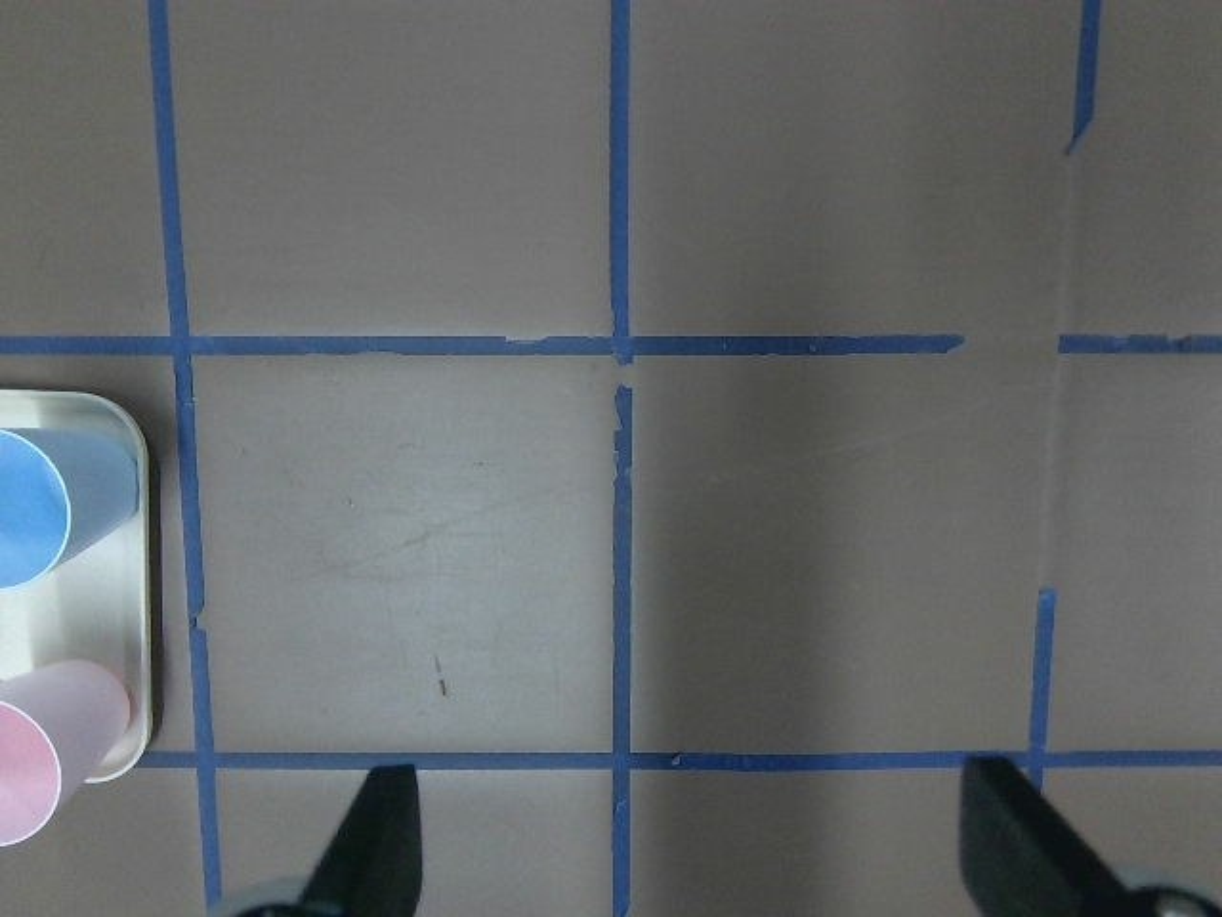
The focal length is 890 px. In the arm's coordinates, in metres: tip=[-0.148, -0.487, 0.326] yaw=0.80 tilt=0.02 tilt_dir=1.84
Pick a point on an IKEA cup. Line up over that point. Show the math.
IKEA cup: pixel (69, 488)
Spot straight below the gripper: (637, 509)
Offset right in the image ~ -0.263 m
Offset up in the image ~ 0.028 m
Image right, in the arm's axes = (cos(yaw), sin(yaw)) = (cos(0.80), sin(0.80)) = (0.697, 0.717)
Image up, in the arm's axes = (-sin(yaw), cos(yaw)) = (-0.717, 0.697)
Move = offset right * image right + offset up * image up = -0.263 * (0.697, 0.717) + 0.028 * (-0.717, 0.697) = (-0.203, -0.169) m
Goal = tip + move = (-0.148, -0.487) + (-0.203, -0.169) = (-0.351, -0.656) m
Distance to move = sqrt((-0.203)**2 + (-0.169)**2) = 0.264 m
Lined up before the move (within 0.02 m)? 0.264 >= 0.02, so no
